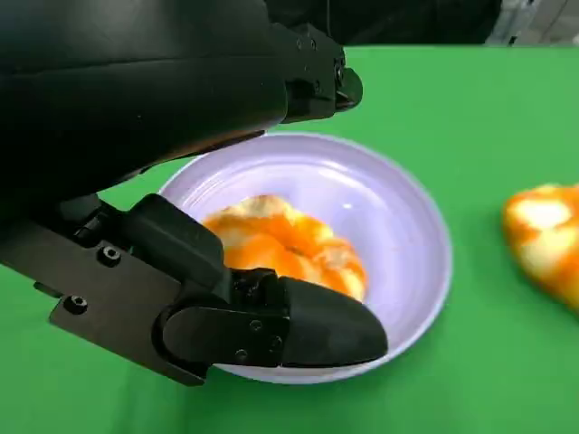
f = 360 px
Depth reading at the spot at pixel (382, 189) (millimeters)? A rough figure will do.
278 mm.

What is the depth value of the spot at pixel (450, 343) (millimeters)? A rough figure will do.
213 mm from the camera.

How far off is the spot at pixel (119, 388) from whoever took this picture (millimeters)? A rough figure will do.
192 mm.

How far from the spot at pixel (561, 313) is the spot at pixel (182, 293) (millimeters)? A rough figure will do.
Roughly 246 mm in a straight line.

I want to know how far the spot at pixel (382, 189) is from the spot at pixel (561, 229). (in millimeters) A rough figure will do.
Around 120 mm.

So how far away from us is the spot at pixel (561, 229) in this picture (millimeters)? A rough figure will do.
Approximately 228 mm.

